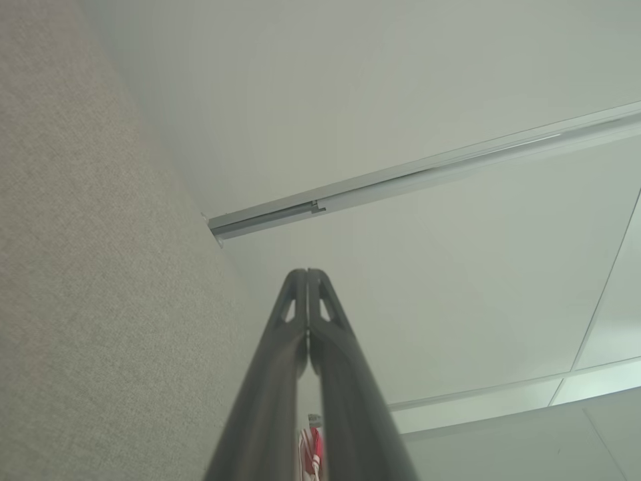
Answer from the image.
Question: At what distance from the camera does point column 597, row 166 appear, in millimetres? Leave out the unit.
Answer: 743

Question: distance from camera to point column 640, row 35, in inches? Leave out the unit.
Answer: 23.1

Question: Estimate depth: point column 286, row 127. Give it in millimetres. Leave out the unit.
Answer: 634

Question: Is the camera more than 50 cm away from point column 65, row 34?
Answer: No.

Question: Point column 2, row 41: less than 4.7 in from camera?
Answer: No.

